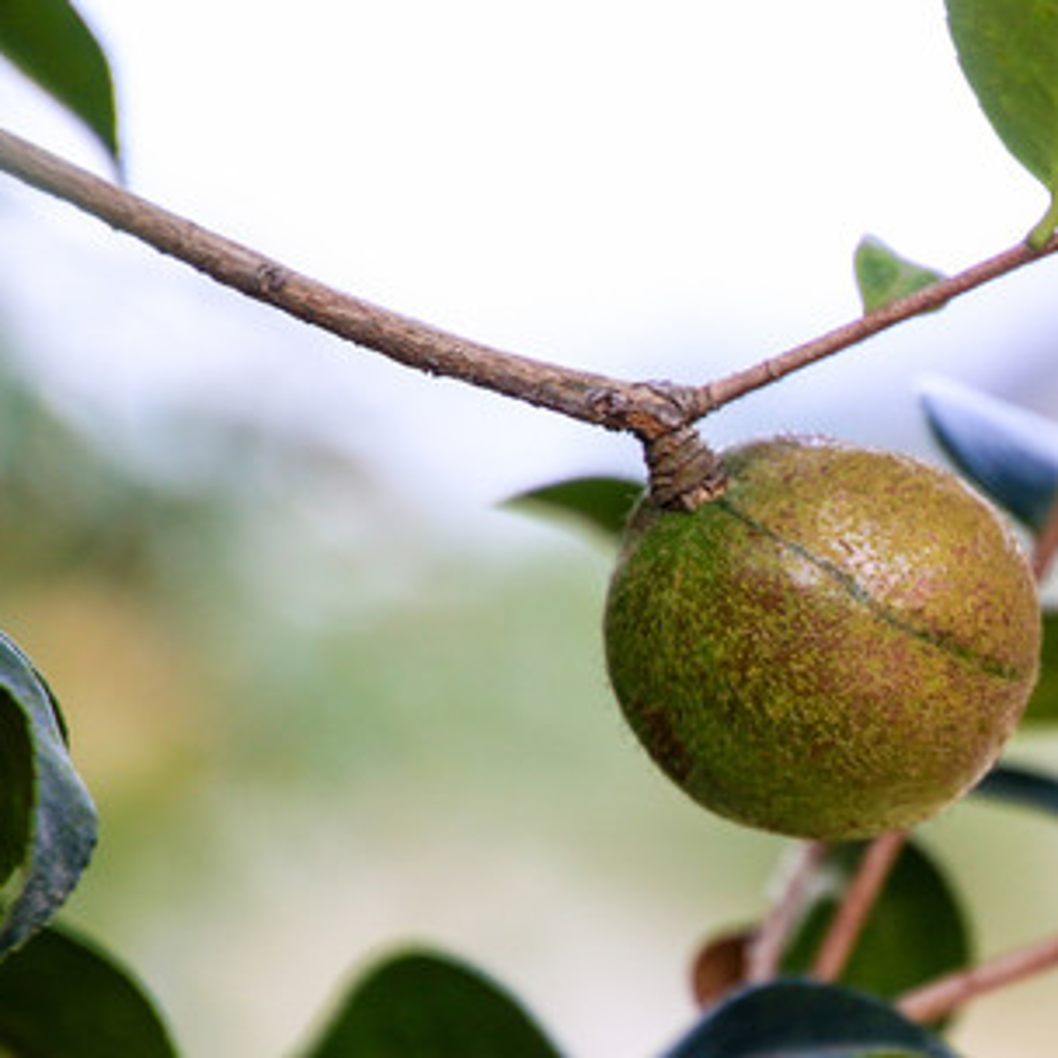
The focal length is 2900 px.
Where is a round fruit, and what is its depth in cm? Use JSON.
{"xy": [823, 638], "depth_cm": 22.7}
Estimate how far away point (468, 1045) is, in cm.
31.7
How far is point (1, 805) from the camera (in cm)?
21.1
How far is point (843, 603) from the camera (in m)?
0.227
